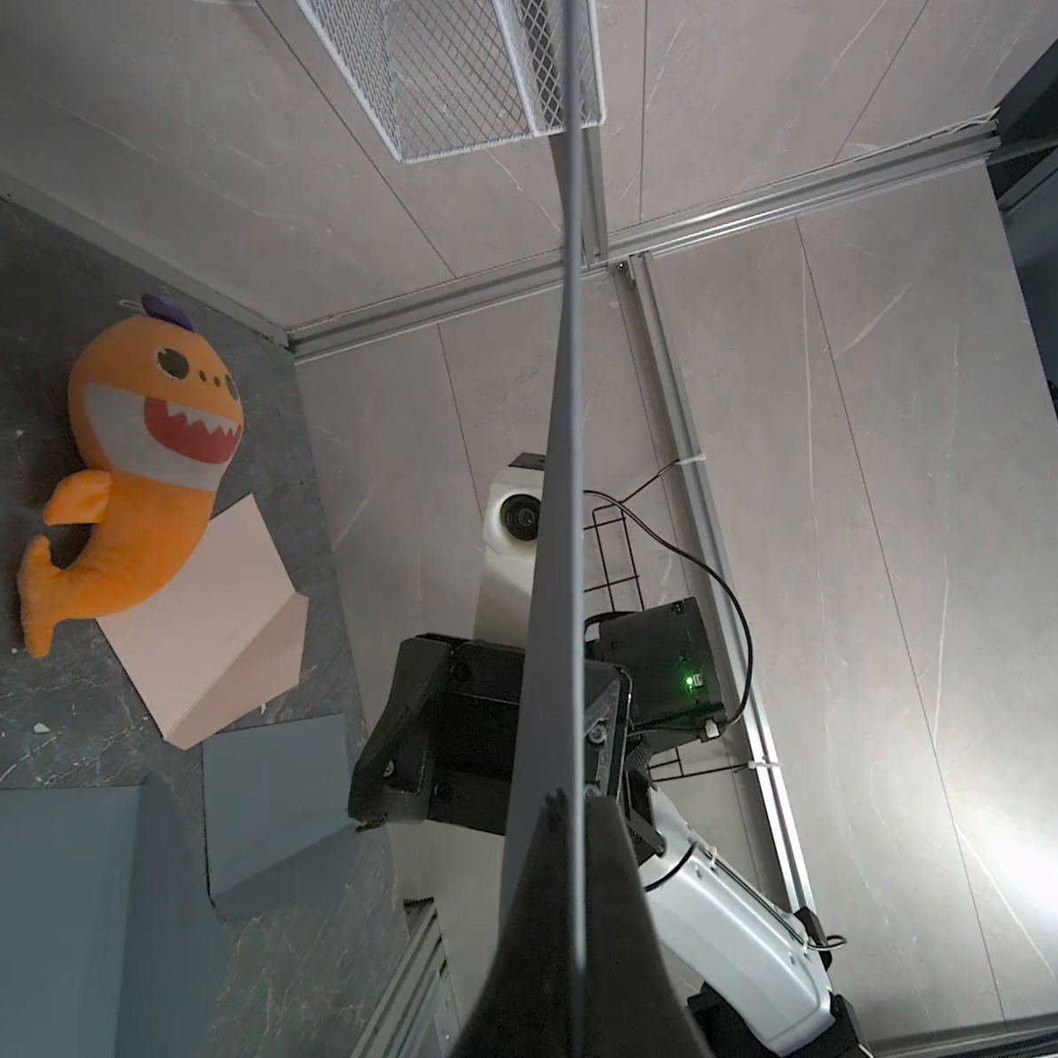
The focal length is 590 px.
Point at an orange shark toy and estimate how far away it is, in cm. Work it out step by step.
Position in the image: (153, 394)
Edges: (101, 616), (181, 309)
Size in the image = sqrt((181 - 101)**2 + (616 - 309)**2) = 317 px
True size ~ 21.5 cm
Depth = focal length * true size / size in the image = 590 * 21.5 / 317 = 40.0 cm
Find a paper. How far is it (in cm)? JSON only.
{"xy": [206, 644], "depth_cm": 50.2}
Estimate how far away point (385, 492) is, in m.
0.834
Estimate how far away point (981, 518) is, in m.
0.745
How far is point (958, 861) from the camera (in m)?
0.736
